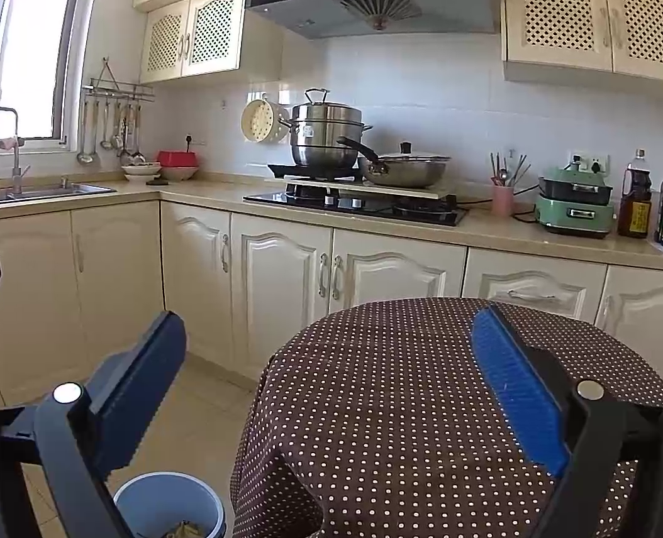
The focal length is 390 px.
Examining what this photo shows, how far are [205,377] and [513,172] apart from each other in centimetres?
149.2

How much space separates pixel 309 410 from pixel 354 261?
760 mm

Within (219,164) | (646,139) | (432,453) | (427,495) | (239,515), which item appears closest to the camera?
(427,495)

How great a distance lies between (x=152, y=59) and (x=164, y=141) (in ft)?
1.62

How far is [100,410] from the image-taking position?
0.231 ft

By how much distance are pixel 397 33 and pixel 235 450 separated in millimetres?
1707

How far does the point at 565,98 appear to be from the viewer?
1157mm

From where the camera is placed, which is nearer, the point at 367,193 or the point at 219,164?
the point at 367,193

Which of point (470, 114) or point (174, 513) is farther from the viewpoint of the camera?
point (470, 114)

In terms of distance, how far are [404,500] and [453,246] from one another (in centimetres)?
79.5

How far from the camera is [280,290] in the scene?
1.29 meters

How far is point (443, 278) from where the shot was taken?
40.32 inches

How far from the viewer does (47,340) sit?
110.3 cm

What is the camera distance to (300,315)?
1.28m

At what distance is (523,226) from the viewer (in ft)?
3.57

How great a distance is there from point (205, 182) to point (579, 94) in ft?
5.79

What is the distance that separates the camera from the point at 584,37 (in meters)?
0.85

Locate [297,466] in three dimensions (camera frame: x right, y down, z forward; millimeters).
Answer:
(-31, 187, 332)

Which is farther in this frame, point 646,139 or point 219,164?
point 219,164

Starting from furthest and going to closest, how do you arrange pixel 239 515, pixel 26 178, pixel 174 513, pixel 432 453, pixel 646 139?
pixel 26 178, pixel 646 139, pixel 174 513, pixel 239 515, pixel 432 453

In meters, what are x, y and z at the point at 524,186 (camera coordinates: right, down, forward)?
(0.721, -0.286, 1.303)

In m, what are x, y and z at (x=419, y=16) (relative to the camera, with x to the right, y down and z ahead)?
(0.327, -0.899, 1.161)

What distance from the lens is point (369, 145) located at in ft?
5.13
